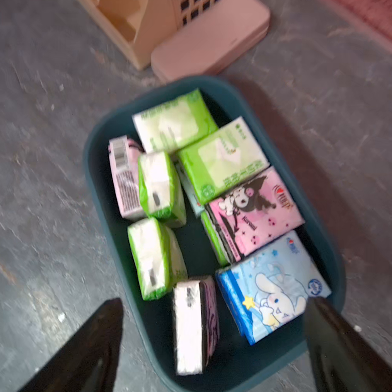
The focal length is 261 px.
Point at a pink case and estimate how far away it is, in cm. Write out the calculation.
Location: (212, 34)
Edge pixels: (160, 78), (264, 4)
Span in the image = sqrt((264 - 160)**2 + (78 - 4)**2) = 128 px
True span ~ 16.8 cm
Depth = focal length * true span / span in the image = 261 * 16.8 / 128 = 34.3 cm
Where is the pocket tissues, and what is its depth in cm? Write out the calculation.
Location: (224, 175)
Edge pixels: (187, 180), (256, 140)
Span in the image = sqrt((256 - 187)**2 + (180 - 140)**2) = 80 px
True span ~ 7.3 cm
Depth = focal length * true span / span in the image = 261 * 7.3 / 80 = 23.8 cm
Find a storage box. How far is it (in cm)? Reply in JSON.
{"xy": [192, 82], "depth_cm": 26.9}
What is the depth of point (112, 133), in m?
0.262
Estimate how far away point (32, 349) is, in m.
0.249
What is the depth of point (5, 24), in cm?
39.1
